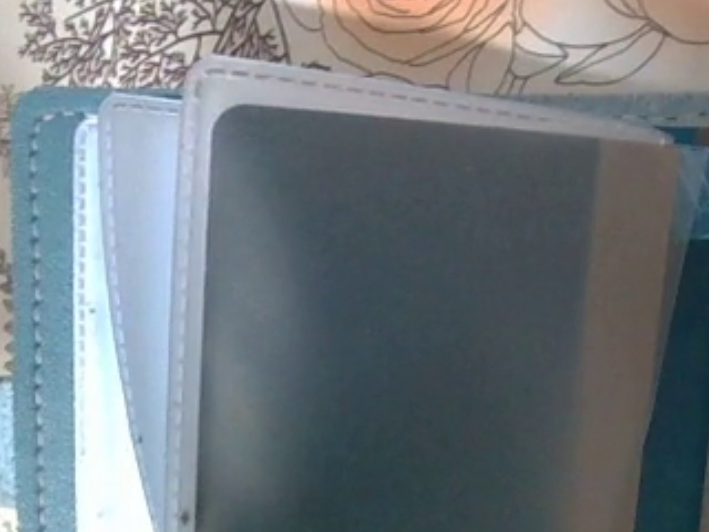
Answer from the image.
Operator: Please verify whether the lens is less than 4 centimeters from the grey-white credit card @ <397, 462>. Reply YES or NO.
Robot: NO
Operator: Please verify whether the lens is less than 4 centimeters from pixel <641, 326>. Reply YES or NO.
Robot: NO
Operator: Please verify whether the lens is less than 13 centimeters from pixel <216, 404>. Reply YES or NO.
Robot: YES
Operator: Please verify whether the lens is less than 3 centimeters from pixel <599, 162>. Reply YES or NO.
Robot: NO
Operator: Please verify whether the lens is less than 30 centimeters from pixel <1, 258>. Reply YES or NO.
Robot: YES
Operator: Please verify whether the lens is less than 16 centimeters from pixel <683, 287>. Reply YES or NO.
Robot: YES
